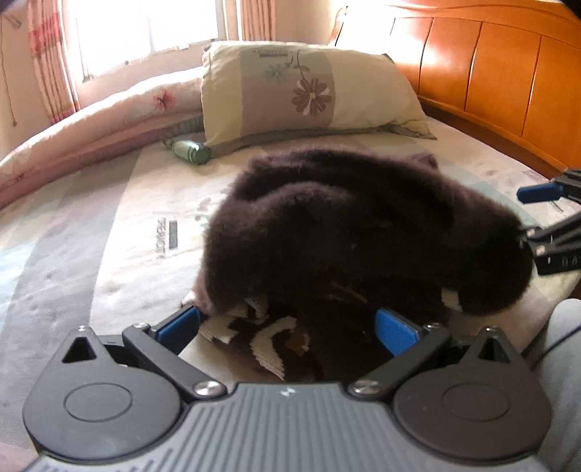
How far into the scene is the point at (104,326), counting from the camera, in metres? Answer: approx. 0.257 m
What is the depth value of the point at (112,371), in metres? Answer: approx. 0.059 m
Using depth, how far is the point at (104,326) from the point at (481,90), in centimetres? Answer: approx. 119.4 cm
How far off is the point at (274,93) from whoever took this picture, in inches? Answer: approx. 22.7 in
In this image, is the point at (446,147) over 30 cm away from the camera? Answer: yes
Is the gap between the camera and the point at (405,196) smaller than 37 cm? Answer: yes
